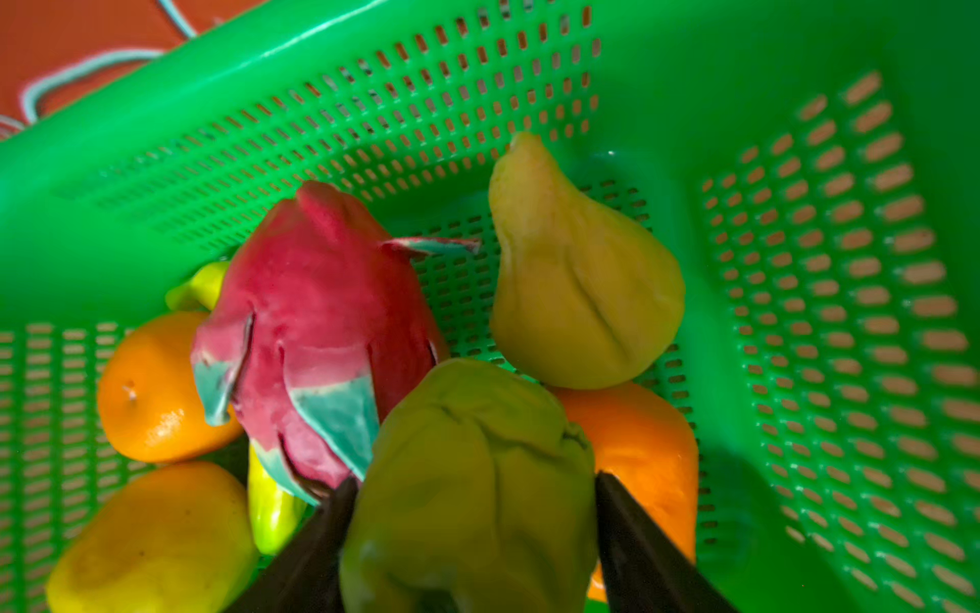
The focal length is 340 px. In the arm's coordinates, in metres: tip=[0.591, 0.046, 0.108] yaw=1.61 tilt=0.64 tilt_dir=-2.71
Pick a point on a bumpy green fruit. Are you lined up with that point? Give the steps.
Bumpy green fruit: at (466, 451)
Spot straight below the gripper: (482, 496)
Gap right in the picture: about 0.004 m
Gap up in the picture: about 0.018 m
Picture right, in the arm's axes = (cos(yaw), sin(yaw)) = (cos(1.61), sin(1.61)) = (-0.039, 0.999)
Picture up, in the arm's axes = (-sin(yaw), cos(yaw)) = (-0.999, -0.039)
Move = gap right * picture right + gap up * picture up = 0.004 * (-0.039, 0.999) + 0.018 * (-0.999, -0.039) = (-0.018, 0.003) m
Target = tip + move = (0.591, 0.046) + (-0.018, 0.003) = (0.573, 0.049) m
Length of the move = sqrt((-0.018)^2 + 0.003^2) = 0.018 m
Lined up (within 0.02 m)? 0.018 < 0.02, so yes
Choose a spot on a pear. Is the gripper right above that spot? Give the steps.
Pear: at (579, 281)
Spot straight below the gripper: (482, 496)
Gap right in the picture: about 0.027 m
Gap up in the picture: about 0.057 m
Picture right, in the arm's axes = (cos(yaw), sin(yaw)) = (cos(1.61), sin(1.61)) = (-0.039, 0.999)
Picture up, in the arm's axes = (-sin(yaw), cos(yaw)) = (-0.999, -0.039)
Move = gap right * picture right + gap up * picture up = 0.027 * (-0.039, 0.999) + 0.057 * (-0.999, -0.039) = (-0.058, 0.025) m
Target = tip + move = (0.591, 0.046) + (-0.058, 0.025) = (0.533, 0.071) m
Length of the move = sqrt((-0.058)^2 + 0.025^2) = 0.063 m
Lined up (within 0.02 m)? 0.063 >= 0.02, so no
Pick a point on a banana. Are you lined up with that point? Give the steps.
Banana: at (271, 515)
Spot straight below the gripper: (482, 496)
Gap right in the picture: about -0.124 m
Gap up in the picture: about -0.042 m
Picture right, in the arm's axes = (cos(yaw), sin(yaw)) = (cos(1.61), sin(1.61)) = (-0.039, 0.999)
Picture up, in the arm's axes = (-sin(yaw), cos(yaw)) = (-0.999, -0.039)
Move = gap right * picture right + gap up * picture up = -0.124 * (-0.039, 0.999) + (-0.042) * (-0.999, -0.039) = (0.047, -0.122) m
Target = tip + move = (0.591, 0.046) + (0.047, -0.122) = (0.638, -0.076) m
Length of the move = sqrt(0.047^2 + (-0.122)^2) = 0.131 m
Lined up (within 0.02 m)? 0.131 >= 0.02, so no
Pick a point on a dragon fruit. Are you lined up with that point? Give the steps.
Dragon fruit: at (317, 317)
Spot straight below the gripper: (482, 496)
Gap right in the picture: about -0.055 m
Gap up in the picture: about 0.046 m
Picture right, in the arm's axes = (cos(yaw), sin(yaw)) = (cos(1.61), sin(1.61)) = (-0.039, 0.999)
Picture up, in the arm's axes = (-sin(yaw), cos(yaw)) = (-0.999, -0.039)
Move = gap right * picture right + gap up * picture up = -0.055 * (-0.039, 0.999) + 0.046 * (-0.999, -0.039) = (-0.044, -0.057) m
Target = tip + move = (0.591, 0.046) + (-0.044, -0.057) = (0.547, -0.011) m
Length of the move = sqrt((-0.044)^2 + (-0.057)^2) = 0.072 m
Lined up (within 0.02 m)? 0.072 >= 0.02, so no
